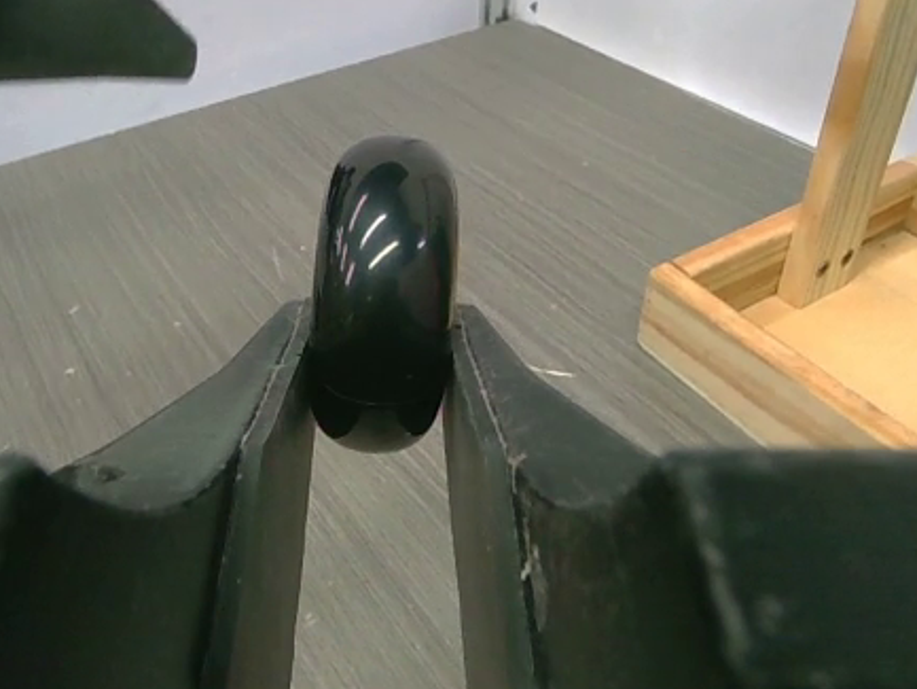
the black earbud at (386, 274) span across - 0.02 metres
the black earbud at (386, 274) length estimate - 0.05 metres
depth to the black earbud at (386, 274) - 0.11 metres
